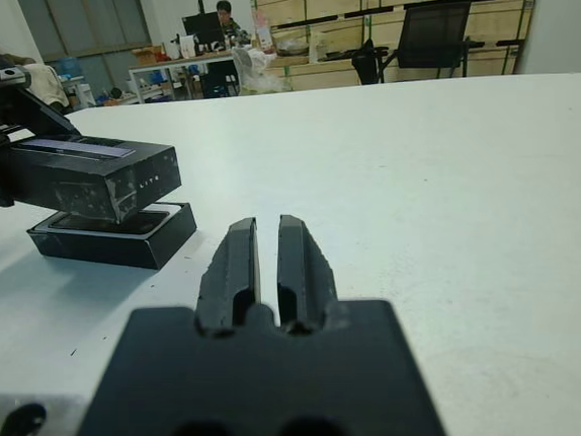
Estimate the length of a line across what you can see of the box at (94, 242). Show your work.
Real size ≈ 11.4 cm
Edges: (36, 248), (193, 233)
Size in pixels = √((193 − 36)² + (248 − 233)²) = 158 px
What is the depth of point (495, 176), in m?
0.227
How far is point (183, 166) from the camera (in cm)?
34.9
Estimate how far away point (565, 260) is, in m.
0.148
